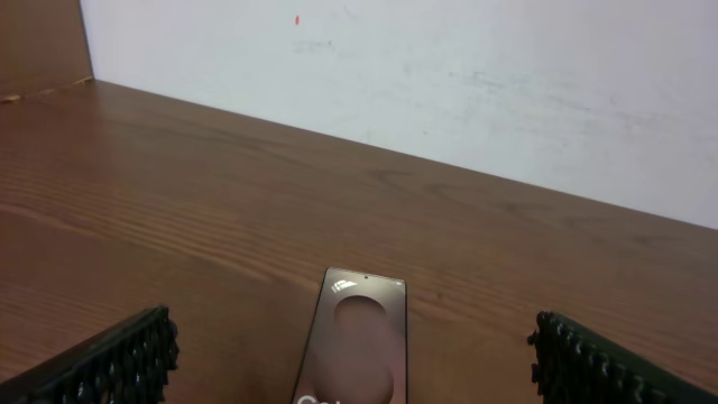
Input: Distance of the surface at x=507, y=70 from the lens (inches)? Reply in plain English.
Output: Close to 21.0 inches.
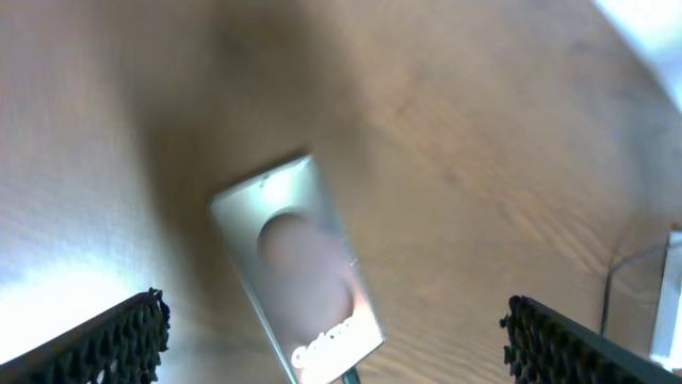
Input: Distance of the surface at x=368, y=217 from the lens (inches)? Reply in plain English.
Output: Close to 11.2 inches.
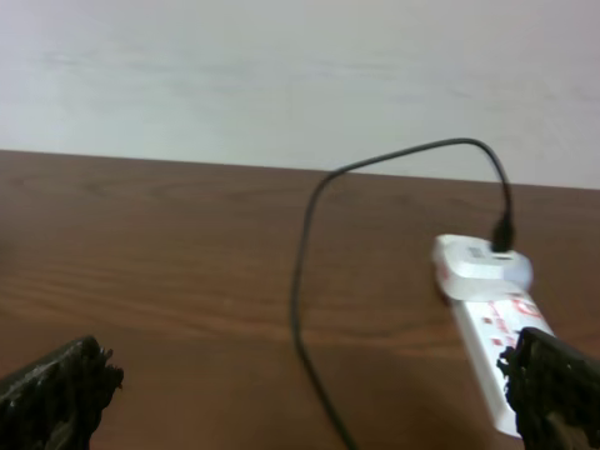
Input: Distance of the surface at x=341, y=224 from the lens (inches)? Reply in plain English.
Output: Close to 19.2 inches.
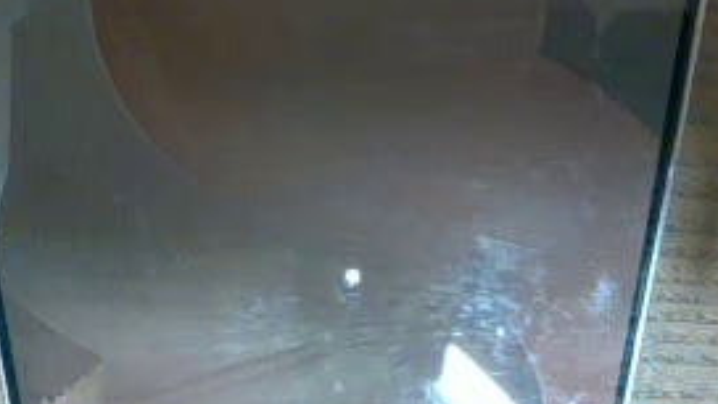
Input: Distance of the surface at x=1, y=186 from the lens (inches)? Reply in plain English.
Output: Close to 3.8 inches.
